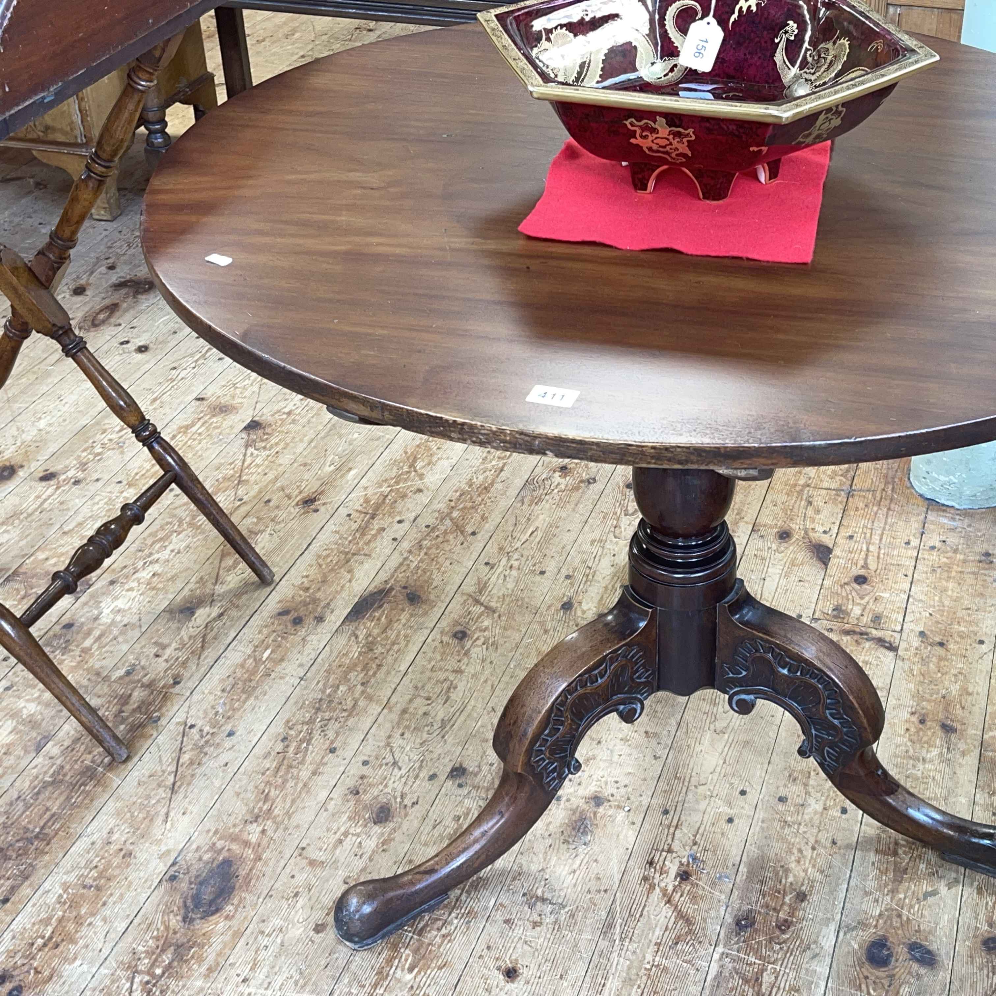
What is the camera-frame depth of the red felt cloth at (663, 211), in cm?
117.7
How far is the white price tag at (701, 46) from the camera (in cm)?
135.0
